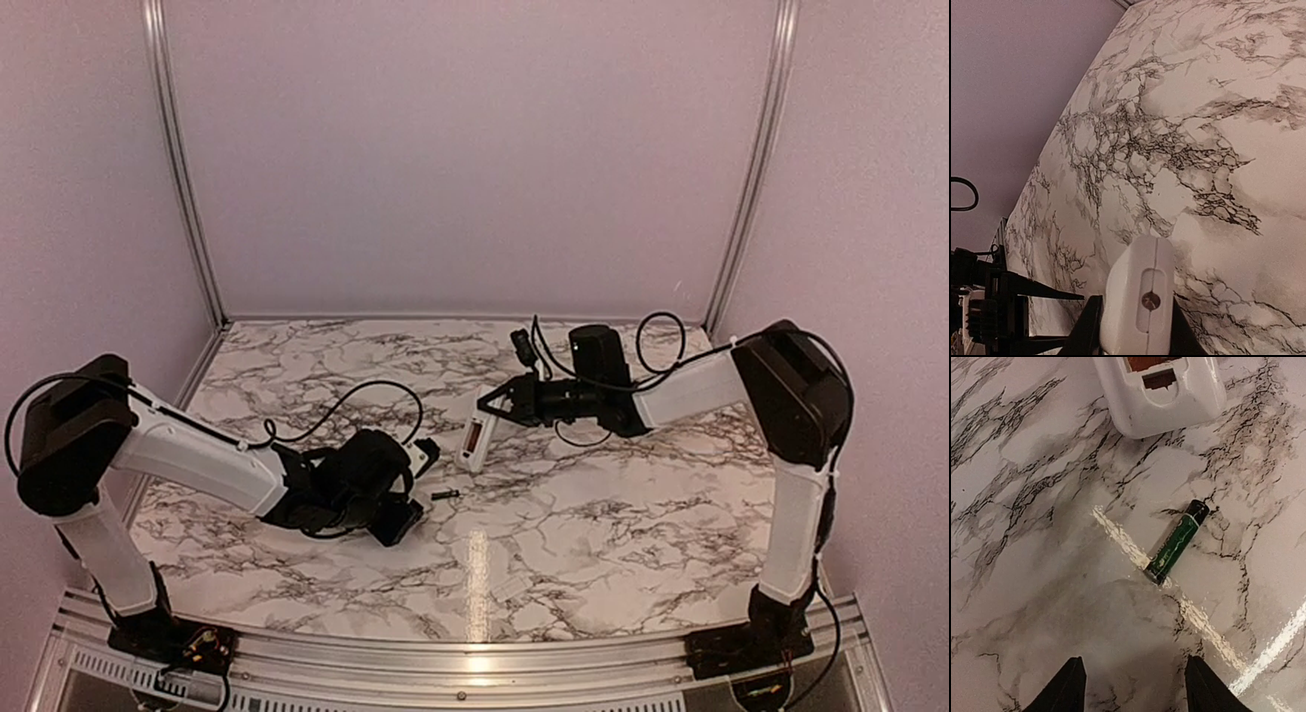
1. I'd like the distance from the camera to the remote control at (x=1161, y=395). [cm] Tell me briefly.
8.5 cm, roughly.
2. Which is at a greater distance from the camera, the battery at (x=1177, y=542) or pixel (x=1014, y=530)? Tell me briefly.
Pixel (x=1014, y=530).
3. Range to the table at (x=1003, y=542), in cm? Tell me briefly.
About 13.0 cm.
